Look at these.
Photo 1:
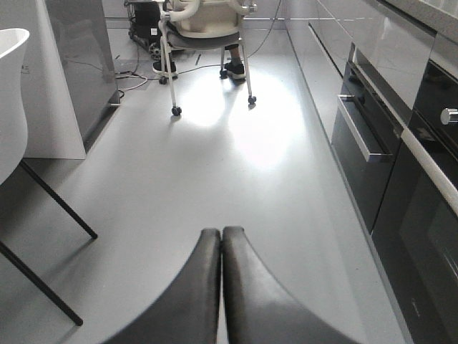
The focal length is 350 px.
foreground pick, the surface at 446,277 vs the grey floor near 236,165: The surface at 446,277
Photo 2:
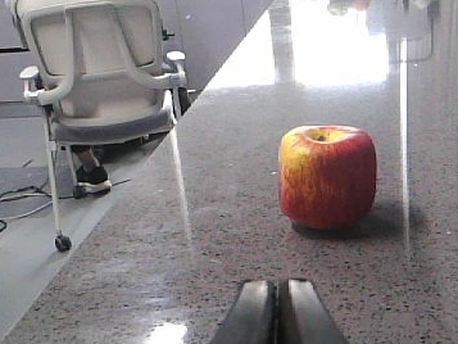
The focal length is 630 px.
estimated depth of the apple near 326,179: 40 centimetres
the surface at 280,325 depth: 11 centimetres
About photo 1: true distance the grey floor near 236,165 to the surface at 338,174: 49 centimetres
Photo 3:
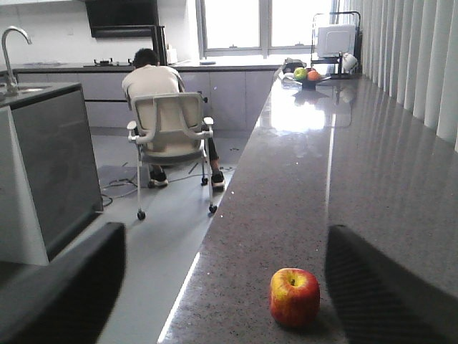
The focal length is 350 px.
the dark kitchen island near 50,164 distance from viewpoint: 204 centimetres
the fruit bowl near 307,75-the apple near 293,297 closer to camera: The apple
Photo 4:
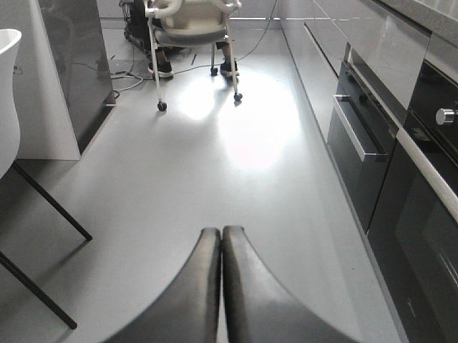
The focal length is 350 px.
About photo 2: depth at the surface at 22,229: 268 centimetres
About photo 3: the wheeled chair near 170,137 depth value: 231 centimetres
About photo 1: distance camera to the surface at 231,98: 240 centimetres
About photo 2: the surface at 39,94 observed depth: 225 centimetres
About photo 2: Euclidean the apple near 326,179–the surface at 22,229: 247 centimetres
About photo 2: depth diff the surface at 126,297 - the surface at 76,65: -177 centimetres
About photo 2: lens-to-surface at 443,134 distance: 59 centimetres
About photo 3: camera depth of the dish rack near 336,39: 299 centimetres
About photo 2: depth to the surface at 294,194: 41 centimetres
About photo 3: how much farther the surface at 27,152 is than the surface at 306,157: 74 centimetres
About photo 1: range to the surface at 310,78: 233 centimetres
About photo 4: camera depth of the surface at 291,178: 165 centimetres
